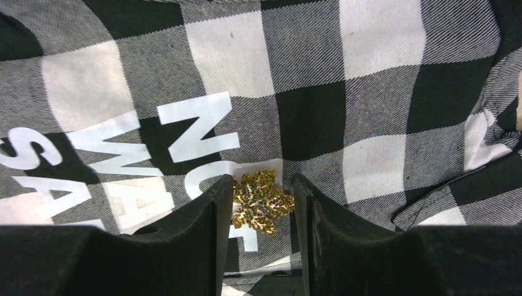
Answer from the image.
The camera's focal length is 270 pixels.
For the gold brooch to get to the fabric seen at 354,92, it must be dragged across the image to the right.
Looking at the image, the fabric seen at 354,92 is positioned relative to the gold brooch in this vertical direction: up.
